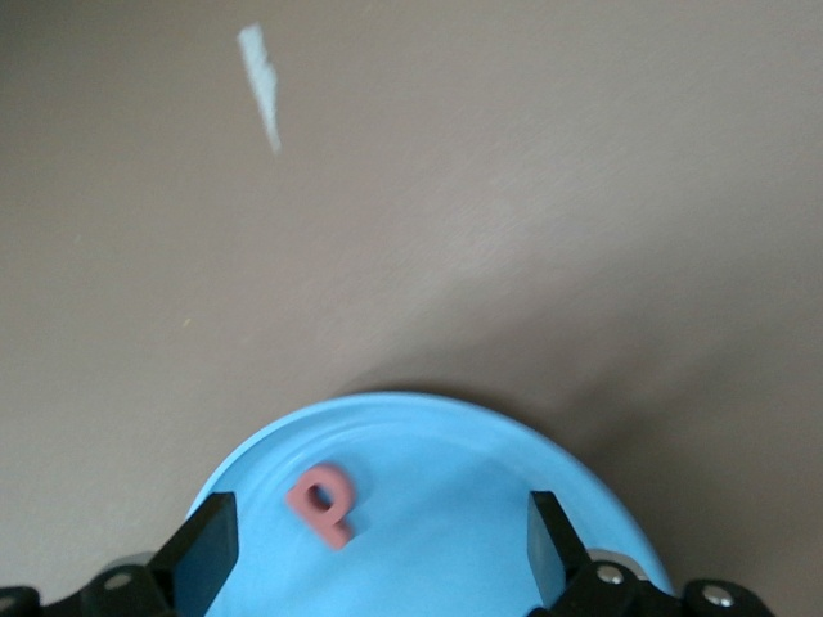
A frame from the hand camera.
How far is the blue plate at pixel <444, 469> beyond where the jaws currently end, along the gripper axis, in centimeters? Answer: 3.0
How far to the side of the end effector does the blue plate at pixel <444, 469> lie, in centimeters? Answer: 2.1 right
